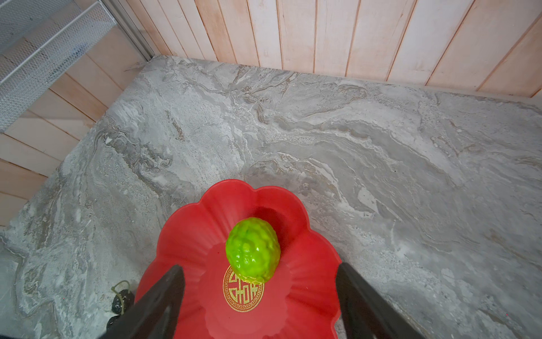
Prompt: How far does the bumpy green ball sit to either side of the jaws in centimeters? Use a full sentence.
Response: The left/right displacement of the bumpy green ball relative to the tool tip is 0.3 centimeters to the left.

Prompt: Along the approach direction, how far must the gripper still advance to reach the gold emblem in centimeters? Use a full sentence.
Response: The gripper's remaining advance to be level with the gold emblem is 9.5 centimeters.

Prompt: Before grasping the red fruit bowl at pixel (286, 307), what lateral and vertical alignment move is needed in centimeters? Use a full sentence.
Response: To line the gripper up with the red fruit bowl, it should move 3.9 centimeters to the right and 16.9 centimeters down.

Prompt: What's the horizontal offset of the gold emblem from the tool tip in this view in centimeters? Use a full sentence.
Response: Measured sideways from the fingers, the position of the gold emblem is 1.7 centimeters to the left.

